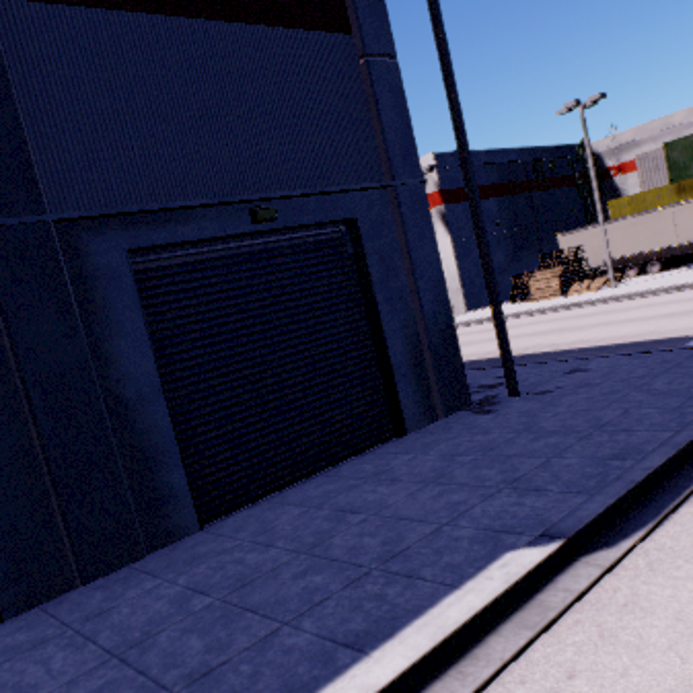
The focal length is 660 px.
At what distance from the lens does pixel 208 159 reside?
10872mm

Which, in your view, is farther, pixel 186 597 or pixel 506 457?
pixel 506 457

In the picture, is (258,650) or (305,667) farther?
(258,650)

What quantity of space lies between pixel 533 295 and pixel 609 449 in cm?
3483

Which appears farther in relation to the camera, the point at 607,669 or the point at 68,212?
the point at 68,212

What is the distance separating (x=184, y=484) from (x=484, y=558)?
5026 millimetres

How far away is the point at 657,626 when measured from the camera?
5.39 m

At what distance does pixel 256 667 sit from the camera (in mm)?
5493

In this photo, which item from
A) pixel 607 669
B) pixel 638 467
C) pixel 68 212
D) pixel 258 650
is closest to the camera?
pixel 607 669

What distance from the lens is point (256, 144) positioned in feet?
38.0

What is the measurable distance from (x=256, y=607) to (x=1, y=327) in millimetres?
4943

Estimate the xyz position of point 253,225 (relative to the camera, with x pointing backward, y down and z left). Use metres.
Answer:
(-11.34, -2.03, 1.62)

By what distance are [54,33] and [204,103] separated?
243 cm

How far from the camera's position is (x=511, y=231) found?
168ft

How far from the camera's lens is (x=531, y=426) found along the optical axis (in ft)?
38.0

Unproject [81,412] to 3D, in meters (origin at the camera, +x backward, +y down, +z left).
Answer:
(-8.72, 0.92, 3.64)

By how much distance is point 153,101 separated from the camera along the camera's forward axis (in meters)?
10.3

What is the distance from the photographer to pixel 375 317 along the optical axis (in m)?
13.3

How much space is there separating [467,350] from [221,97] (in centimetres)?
1766

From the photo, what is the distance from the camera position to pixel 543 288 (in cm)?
4065

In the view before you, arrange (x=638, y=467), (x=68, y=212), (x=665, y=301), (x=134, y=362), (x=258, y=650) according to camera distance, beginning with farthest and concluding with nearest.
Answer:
1. (x=665, y=301)
2. (x=134, y=362)
3. (x=68, y=212)
4. (x=638, y=467)
5. (x=258, y=650)

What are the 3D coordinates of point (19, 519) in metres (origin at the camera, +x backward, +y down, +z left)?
(-8.21, 2.28, 4.29)

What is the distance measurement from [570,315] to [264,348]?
22.5 metres
